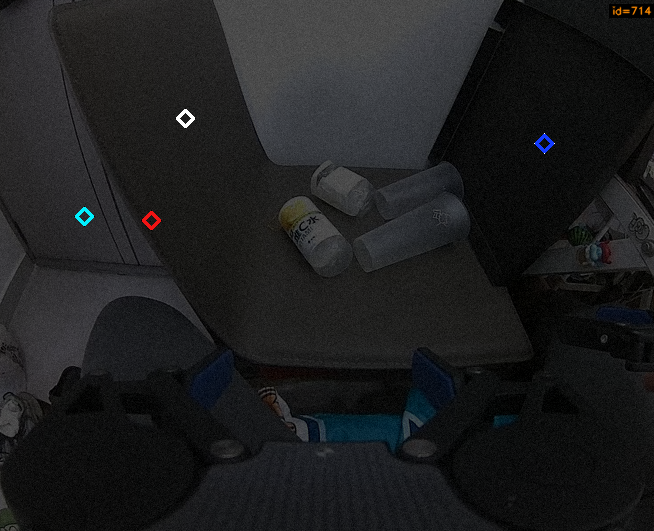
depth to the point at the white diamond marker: 31 cm
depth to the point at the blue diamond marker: 40 cm
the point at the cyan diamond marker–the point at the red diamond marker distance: 74 cm
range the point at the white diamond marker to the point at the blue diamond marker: 49 cm
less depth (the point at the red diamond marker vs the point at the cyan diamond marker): the point at the red diamond marker
